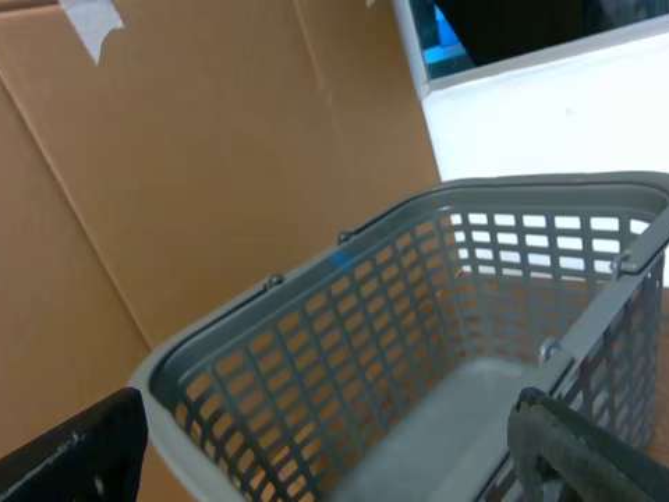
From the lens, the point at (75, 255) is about 17 inches away.
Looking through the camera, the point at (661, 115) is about 23 inches away.
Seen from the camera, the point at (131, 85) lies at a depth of 18 inches.
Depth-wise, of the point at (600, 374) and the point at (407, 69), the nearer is the point at (600, 374).
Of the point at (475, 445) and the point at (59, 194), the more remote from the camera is the point at (59, 194).
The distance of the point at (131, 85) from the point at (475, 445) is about 18 inches.
